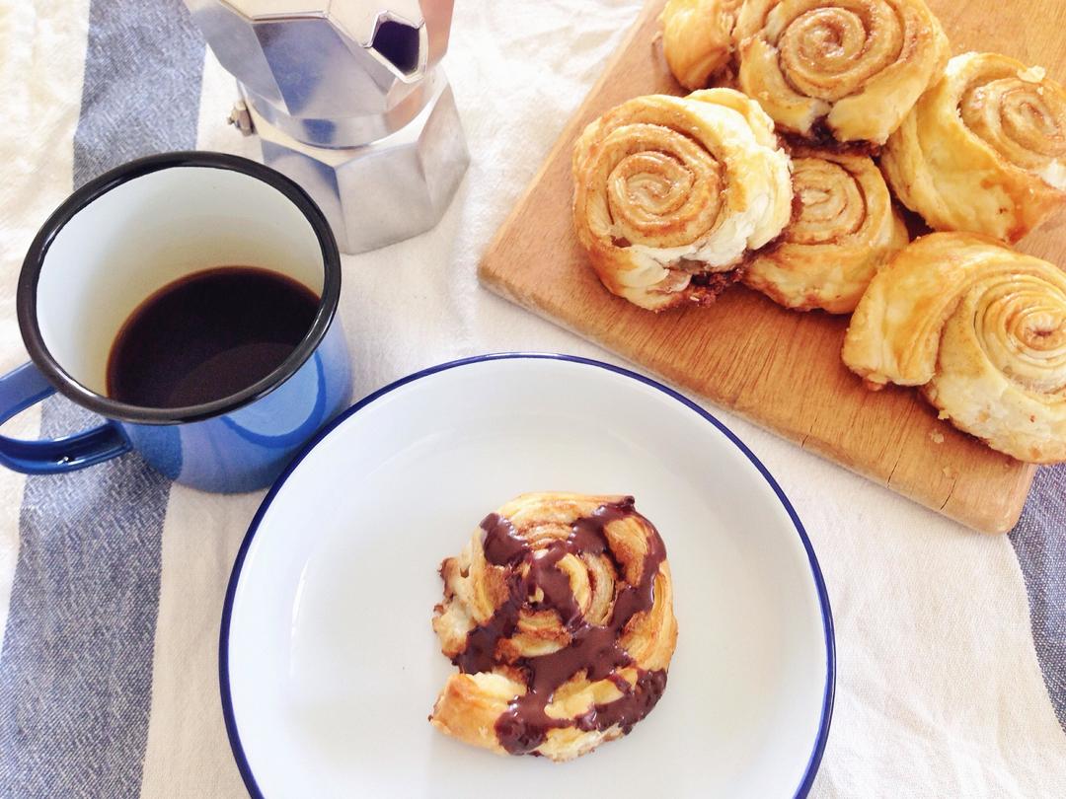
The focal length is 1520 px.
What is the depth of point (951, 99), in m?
0.50
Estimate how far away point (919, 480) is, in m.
0.49
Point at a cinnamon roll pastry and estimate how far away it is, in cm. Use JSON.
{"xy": [556, 625], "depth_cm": 43.9}
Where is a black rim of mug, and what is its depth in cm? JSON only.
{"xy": [121, 179], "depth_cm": 44.9}
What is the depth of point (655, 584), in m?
0.45
